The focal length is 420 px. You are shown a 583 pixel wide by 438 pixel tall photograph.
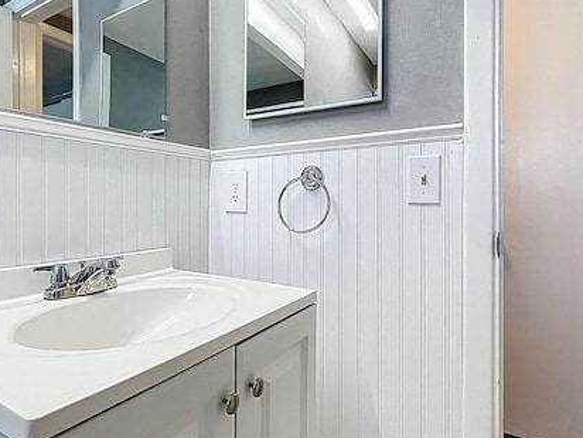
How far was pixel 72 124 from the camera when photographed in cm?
91

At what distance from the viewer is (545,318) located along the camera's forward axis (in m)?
1.81

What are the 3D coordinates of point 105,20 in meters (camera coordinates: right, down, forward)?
(-0.48, -0.51, 1.02)

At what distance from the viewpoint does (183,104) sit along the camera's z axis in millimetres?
1239

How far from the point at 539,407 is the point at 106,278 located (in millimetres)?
1827

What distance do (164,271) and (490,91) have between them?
0.91m

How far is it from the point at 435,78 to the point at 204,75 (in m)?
0.71

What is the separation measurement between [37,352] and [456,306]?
2.78ft

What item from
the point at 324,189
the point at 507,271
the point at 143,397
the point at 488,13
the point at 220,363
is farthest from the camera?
the point at 507,271

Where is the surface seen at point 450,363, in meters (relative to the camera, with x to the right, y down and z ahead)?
(0.36, 0.33, 1.00)

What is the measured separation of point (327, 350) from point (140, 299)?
1.70ft

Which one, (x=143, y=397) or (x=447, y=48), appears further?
(x=447, y=48)

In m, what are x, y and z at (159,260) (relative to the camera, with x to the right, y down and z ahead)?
(-0.37, 0.11, 1.12)

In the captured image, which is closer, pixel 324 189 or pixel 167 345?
pixel 167 345

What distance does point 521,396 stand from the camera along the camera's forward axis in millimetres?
1878

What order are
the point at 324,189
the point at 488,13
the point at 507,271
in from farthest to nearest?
the point at 507,271, the point at 324,189, the point at 488,13

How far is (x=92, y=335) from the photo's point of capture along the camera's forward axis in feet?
2.60

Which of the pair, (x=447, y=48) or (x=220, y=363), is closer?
(x=220, y=363)

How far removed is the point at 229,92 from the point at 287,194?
396 mm

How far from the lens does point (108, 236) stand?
0.99 meters

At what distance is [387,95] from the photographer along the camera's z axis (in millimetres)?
1061

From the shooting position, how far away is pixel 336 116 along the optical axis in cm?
113

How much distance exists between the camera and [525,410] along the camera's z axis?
187 cm
